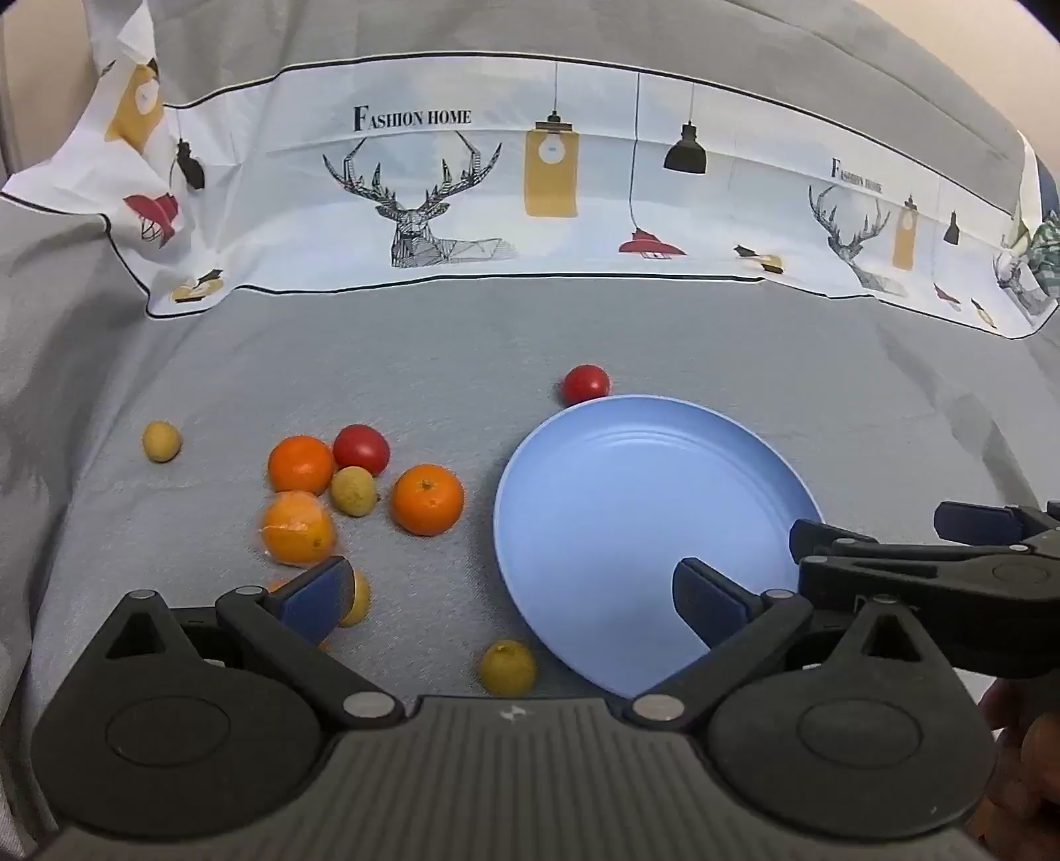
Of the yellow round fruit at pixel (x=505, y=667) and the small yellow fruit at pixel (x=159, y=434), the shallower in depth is the yellow round fruit.
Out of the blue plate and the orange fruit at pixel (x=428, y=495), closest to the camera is the orange fruit.
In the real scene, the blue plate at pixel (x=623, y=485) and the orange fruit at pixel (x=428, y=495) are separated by 5 inches, point to point.
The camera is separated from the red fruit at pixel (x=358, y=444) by 11 inches.
